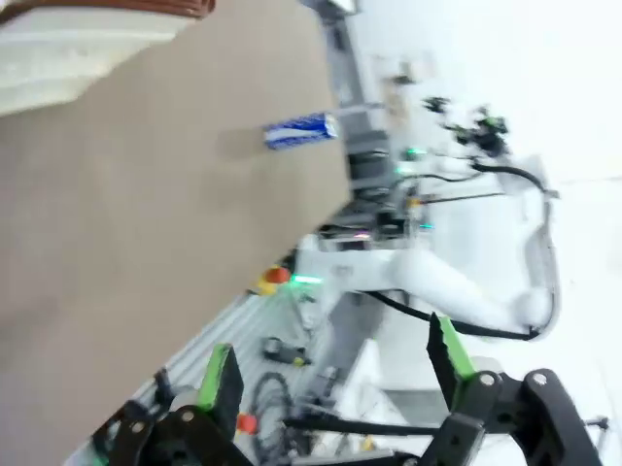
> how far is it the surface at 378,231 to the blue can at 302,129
~7.8 ft
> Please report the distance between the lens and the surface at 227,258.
~1.8 ft
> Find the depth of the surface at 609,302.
~9.4 ft
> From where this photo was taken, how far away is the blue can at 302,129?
~2.0 ft
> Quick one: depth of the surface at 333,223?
~9.7 ft
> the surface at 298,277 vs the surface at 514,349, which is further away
the surface at 514,349
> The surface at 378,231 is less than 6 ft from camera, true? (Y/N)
N
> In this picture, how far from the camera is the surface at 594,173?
~10.0 ft
